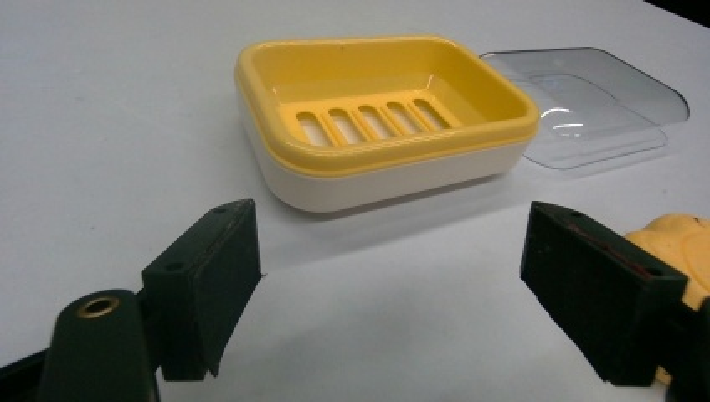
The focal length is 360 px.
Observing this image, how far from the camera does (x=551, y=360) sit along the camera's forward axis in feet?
0.407

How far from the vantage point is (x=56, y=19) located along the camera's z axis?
235 mm

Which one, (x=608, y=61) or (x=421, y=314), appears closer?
(x=421, y=314)

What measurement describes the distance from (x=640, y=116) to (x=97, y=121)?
34.4cm

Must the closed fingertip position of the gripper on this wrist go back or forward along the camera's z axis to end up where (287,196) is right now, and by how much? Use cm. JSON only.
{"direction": "forward", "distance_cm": 2.7}

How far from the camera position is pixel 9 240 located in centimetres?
12.5

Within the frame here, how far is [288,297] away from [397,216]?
59 millimetres

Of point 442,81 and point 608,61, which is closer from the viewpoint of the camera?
point 442,81

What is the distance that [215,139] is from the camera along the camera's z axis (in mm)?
176

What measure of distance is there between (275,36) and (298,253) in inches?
7.67

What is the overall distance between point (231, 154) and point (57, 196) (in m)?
0.068

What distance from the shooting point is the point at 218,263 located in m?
0.071

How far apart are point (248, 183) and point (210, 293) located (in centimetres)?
9.8

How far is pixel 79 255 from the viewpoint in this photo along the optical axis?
0.125 m

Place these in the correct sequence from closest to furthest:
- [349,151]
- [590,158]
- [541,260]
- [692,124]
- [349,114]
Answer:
[541,260] < [349,151] < [349,114] < [590,158] < [692,124]

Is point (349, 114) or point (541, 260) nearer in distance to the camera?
point (541, 260)

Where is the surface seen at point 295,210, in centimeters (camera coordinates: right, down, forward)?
(-2.5, 0.4, 15.3)

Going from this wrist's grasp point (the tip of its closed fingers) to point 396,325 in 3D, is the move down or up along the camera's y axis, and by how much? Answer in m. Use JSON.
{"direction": "down", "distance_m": 0.035}

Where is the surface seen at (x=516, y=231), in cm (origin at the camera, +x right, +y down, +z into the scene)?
(7.3, 1.4, 16.3)

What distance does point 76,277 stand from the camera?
11.9cm

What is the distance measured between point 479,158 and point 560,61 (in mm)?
220

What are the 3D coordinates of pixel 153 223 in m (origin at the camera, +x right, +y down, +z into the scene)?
(-0.077, 0.008, 0.138)

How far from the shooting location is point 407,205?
6.49 inches

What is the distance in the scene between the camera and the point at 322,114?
0.616 feet

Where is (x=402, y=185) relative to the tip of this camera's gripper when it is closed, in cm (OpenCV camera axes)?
(1.0, -1.4, 3.6)

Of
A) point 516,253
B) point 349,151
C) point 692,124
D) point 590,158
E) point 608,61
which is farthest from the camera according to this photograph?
point 608,61

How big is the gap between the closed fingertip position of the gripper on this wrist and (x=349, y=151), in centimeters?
3.1
